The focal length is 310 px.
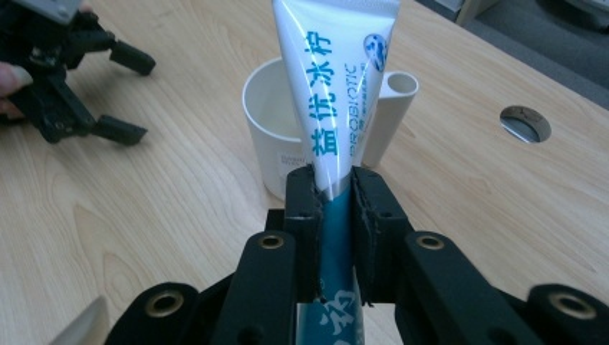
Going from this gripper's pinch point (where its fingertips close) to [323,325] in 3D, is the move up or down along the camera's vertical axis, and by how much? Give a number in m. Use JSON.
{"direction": "down", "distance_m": 0.035}

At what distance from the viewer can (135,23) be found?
0.395 meters

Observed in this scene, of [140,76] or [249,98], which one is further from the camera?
[140,76]

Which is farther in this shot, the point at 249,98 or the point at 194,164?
the point at 194,164

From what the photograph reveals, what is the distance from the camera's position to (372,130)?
0.236 meters

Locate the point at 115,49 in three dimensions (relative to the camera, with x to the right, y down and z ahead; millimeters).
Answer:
(-189, -123, 311)

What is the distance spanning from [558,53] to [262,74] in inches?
61.50

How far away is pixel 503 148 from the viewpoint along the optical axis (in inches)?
11.86

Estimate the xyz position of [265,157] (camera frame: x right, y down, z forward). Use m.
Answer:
(-0.027, -0.010, 0.220)

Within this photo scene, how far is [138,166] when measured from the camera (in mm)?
283

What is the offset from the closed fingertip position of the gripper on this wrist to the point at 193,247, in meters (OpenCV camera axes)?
(-0.096, 0.053, 0.133)

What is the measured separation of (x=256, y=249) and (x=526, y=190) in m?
0.298

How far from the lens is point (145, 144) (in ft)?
0.974

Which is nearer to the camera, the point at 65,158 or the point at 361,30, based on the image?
the point at 361,30

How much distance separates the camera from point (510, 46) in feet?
4.231

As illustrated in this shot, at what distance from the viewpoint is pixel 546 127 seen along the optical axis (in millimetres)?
320

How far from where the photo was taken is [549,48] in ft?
4.230

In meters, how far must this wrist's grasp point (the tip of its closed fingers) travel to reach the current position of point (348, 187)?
0.018

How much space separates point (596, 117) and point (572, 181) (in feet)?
0.321

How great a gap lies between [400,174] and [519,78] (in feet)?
0.667

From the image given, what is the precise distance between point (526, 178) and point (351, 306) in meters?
0.277

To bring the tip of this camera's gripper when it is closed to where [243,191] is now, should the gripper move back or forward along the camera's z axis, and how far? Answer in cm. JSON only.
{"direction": "forward", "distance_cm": 16.1}

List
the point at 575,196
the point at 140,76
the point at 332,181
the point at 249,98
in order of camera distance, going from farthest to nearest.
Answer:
the point at 140,76, the point at 575,196, the point at 249,98, the point at 332,181

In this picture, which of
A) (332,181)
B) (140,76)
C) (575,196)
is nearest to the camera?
(332,181)

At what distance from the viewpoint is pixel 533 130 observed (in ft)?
1.081

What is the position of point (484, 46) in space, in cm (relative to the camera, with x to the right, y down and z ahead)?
(22.2, -15.4, 38.0)

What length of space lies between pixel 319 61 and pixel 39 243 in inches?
10.79
